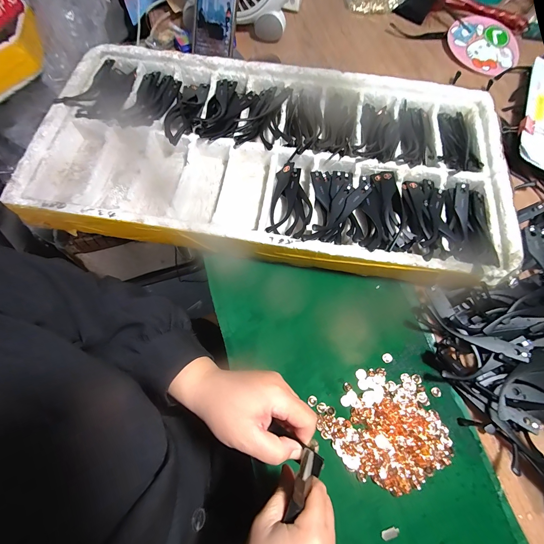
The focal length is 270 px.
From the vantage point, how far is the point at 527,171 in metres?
0.49

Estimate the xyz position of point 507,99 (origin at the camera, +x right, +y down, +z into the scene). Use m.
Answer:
(0.502, -0.364, 0.590)

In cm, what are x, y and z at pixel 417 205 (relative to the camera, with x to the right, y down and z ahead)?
(22.6, -10.1, 42.2)

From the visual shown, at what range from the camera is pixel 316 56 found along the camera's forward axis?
64.1 centimetres

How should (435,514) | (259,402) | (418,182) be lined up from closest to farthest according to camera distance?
(259,402), (435,514), (418,182)

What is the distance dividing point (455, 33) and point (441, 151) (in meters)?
0.41

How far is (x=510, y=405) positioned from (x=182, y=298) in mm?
1090

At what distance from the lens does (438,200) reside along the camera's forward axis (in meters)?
0.42

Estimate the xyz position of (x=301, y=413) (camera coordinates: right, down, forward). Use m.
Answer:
(0.026, 0.124, 0.229)

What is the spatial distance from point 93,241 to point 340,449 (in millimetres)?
989

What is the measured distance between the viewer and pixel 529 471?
322 mm

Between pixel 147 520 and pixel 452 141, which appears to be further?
pixel 452 141

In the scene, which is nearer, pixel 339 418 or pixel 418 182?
pixel 339 418

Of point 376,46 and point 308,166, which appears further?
point 376,46

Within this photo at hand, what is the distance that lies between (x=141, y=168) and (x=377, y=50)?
618 mm

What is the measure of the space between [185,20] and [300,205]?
0.55 meters

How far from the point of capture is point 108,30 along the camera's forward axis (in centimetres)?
73.5

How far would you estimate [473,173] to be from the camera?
1.434ft

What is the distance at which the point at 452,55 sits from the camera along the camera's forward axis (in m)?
0.63

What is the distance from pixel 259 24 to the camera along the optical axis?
614 mm

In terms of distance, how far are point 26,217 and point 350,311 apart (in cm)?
48.4

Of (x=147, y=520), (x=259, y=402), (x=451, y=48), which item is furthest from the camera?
(x=451, y=48)

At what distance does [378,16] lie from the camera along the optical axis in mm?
687
